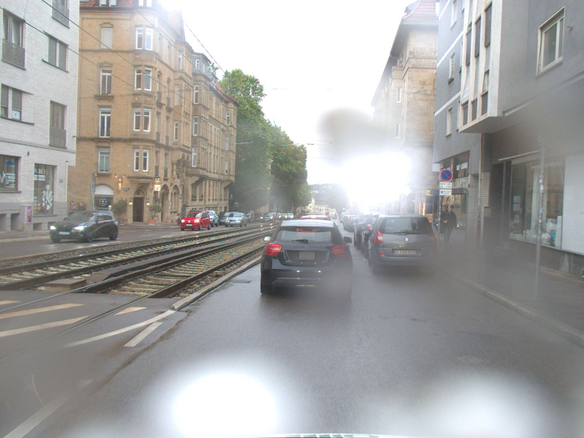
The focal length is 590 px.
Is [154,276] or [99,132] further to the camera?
[99,132]

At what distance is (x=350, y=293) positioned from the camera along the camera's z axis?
10819mm

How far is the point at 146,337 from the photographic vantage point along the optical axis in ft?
24.1

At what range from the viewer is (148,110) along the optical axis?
5289cm

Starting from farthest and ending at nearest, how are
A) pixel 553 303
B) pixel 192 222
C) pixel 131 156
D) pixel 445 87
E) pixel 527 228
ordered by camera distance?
pixel 131 156 > pixel 192 222 > pixel 445 87 > pixel 527 228 > pixel 553 303

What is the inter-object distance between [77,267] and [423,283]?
9738mm

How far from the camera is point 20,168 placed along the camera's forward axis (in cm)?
3182

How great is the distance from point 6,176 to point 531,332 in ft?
95.9

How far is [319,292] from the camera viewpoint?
10704 mm

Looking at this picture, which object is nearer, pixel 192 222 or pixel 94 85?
pixel 192 222

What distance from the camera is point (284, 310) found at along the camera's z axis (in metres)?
9.72

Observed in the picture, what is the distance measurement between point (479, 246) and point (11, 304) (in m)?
18.8

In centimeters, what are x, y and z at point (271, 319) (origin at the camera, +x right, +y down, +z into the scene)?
(-31, 142, 875)

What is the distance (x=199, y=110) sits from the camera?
69238 mm

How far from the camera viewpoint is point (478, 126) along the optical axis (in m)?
21.4

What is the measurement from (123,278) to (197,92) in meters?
58.7

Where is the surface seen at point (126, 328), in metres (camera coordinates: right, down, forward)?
(-2.19, 1.37, 7.81)

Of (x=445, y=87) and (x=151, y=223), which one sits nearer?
(x=445, y=87)

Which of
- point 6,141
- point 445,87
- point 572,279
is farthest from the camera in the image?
point 445,87

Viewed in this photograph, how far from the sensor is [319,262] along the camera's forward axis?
10.6 m

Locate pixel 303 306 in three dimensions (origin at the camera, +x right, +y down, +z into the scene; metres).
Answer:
(0.20, 1.44, 10.20)

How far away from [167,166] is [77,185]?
9422mm

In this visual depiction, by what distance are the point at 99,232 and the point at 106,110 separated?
93.1 ft
